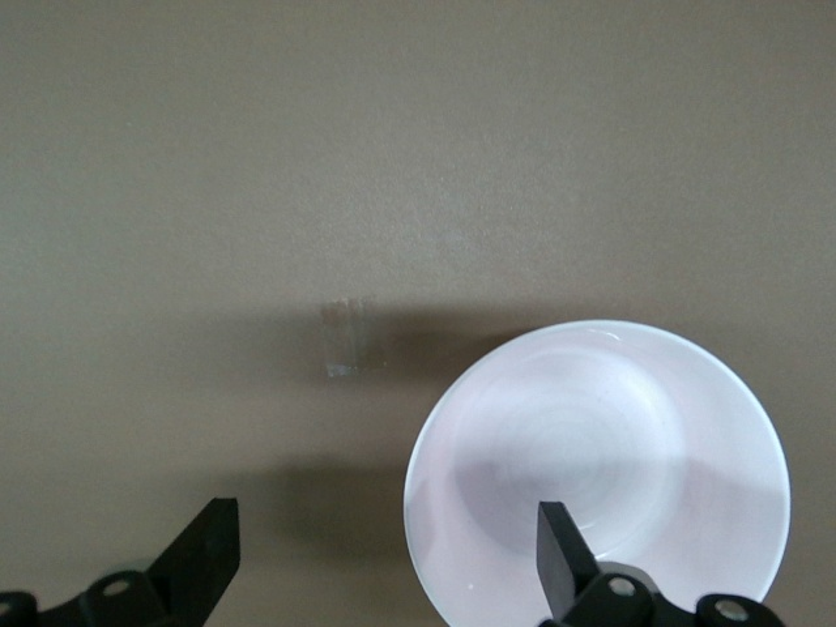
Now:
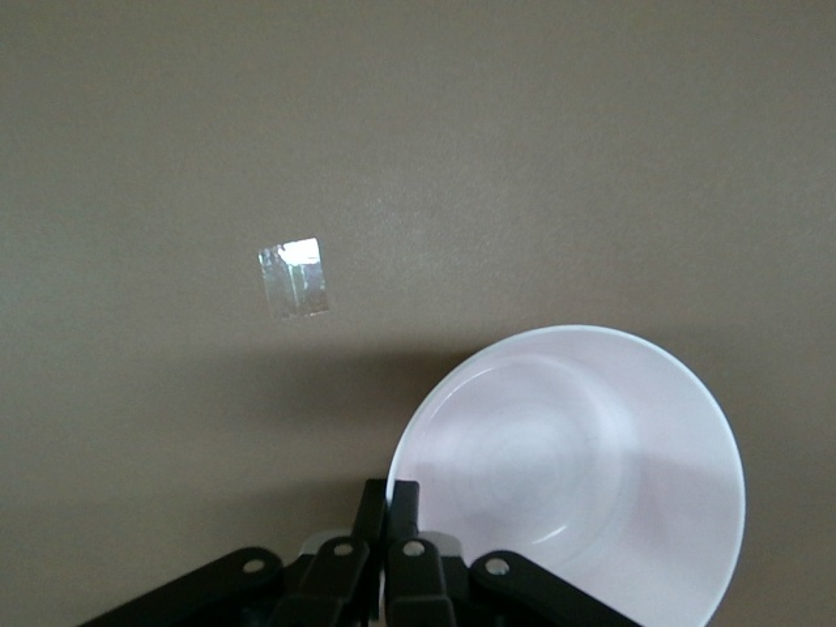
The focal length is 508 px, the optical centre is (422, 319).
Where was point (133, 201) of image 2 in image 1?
[195, 248]
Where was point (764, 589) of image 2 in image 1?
out of view
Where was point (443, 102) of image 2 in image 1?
[517, 165]
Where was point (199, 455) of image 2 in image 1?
[249, 503]
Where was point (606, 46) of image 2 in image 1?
[690, 116]
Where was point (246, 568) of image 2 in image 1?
on the gripper
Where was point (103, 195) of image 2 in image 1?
[165, 240]
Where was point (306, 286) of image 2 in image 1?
[365, 345]
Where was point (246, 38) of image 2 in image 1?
[317, 86]
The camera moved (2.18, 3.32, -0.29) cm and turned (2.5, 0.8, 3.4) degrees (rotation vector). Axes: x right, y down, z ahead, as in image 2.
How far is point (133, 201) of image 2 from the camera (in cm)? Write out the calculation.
Match in image 1: (195, 248)
Lens distortion: small
Corrected for the turn = (195, 248) rotated by (-2.5, -0.8, -3.4) degrees = (184, 284)
Parallax in y = 284 - 201 = 83 px
Pixels from centre = 284 - 319 = -35 px
Depth = (focal length * move down - pixels from centre * move ahead) / parallax = (508 * 3.32 - (-35) * (-0.29)) / 83 = (1686.56 - 10.15) / 83 = 1676.41 / 83 = 20.2 cm
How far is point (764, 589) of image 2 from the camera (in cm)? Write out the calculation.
Match in image 1: out of view, so can't triangulate
Estimated depth ~ 20.2 cm
